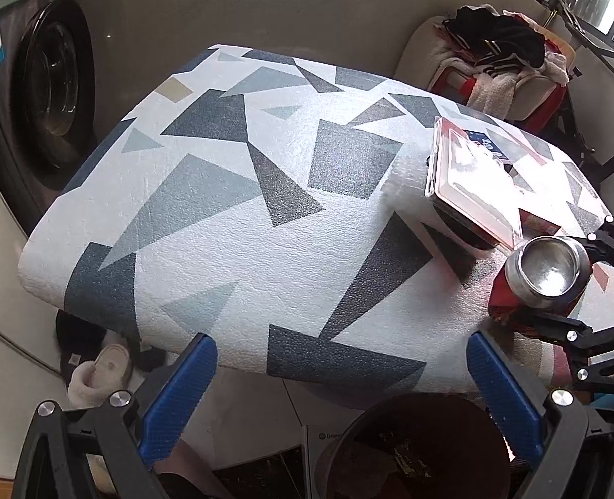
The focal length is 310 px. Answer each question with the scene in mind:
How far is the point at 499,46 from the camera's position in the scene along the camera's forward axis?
779mm

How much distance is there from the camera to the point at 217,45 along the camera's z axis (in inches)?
21.13

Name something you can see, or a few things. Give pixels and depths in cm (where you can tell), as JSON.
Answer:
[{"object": "round brown bin", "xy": [417, 478], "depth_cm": 41.6}, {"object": "fluffy slipper", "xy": [100, 365], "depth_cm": 55.9}, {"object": "table", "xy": [251, 232], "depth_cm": 26.3}, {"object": "dark washing machine", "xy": [48, 77]}]

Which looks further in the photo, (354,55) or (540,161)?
(354,55)

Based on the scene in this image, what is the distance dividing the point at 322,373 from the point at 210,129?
0.30 meters

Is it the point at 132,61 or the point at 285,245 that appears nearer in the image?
the point at 285,245

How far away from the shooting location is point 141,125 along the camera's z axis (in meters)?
0.34

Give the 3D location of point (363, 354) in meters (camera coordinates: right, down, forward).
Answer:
(0.039, 0.076, 0.212)

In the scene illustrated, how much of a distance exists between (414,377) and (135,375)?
649 mm

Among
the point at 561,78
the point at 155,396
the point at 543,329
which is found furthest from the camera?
the point at 561,78

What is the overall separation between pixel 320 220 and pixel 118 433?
0.24m

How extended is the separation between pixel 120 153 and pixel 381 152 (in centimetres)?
32.3

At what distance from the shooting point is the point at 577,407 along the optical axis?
0.167ft

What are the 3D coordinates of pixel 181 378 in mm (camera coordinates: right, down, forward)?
(-42, 42, 89)

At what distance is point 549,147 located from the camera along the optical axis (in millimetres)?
556

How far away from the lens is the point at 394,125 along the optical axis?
1.394ft

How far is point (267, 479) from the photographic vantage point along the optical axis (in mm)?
513

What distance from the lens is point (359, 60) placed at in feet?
3.76
